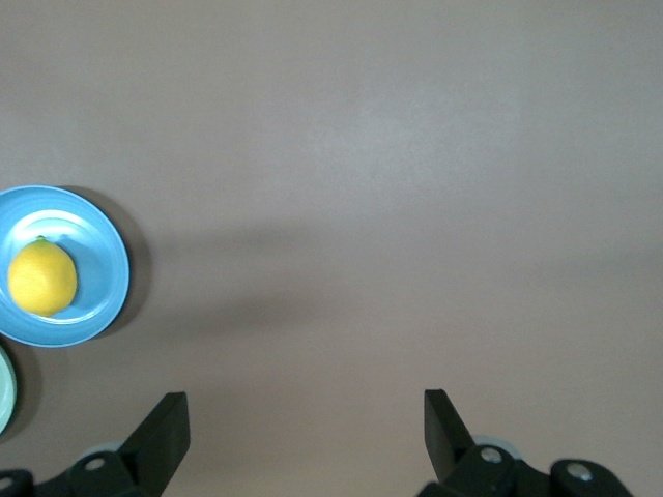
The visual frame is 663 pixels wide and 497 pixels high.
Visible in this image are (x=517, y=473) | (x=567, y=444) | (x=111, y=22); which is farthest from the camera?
(x=567, y=444)

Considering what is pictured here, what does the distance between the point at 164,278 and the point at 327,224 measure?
0.718 ft

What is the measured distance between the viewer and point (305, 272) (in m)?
0.510

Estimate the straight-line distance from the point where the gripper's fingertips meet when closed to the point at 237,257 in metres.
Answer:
0.362

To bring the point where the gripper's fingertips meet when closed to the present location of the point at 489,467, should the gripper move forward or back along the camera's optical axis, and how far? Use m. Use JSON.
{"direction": "back", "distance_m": 0.065}

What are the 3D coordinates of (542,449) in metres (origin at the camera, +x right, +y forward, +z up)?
(0.294, 0.560, -0.282)

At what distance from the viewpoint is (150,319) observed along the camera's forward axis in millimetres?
516

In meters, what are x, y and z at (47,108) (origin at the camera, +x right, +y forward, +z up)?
(-0.341, 0.471, 0.169)

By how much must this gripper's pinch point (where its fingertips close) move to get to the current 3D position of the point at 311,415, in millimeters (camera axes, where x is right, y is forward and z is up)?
(-20, 379, -165)

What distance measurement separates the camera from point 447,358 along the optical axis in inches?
21.03

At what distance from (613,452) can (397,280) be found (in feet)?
1.331

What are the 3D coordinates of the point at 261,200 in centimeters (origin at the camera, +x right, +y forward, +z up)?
(-8.9, 49.4, 6.1)

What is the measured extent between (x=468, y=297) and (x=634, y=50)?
1.169 feet

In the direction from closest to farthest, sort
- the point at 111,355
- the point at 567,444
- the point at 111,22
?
the point at 111,22 → the point at 111,355 → the point at 567,444

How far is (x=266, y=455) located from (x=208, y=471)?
0.085 meters

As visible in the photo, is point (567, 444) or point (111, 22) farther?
point (567, 444)

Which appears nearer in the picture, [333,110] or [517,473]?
[517,473]

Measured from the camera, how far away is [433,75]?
0.476m

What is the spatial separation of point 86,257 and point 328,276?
0.994ft

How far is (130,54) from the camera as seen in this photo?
464 mm

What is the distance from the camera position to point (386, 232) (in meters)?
0.504

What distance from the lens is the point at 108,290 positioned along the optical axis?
1.635 feet

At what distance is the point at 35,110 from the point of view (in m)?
0.471

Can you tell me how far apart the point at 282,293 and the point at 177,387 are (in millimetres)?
193

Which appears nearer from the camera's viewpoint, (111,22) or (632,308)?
(111,22)

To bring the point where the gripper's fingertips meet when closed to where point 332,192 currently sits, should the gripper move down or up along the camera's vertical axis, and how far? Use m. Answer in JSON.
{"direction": "up", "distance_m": 0.131}

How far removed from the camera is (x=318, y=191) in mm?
494
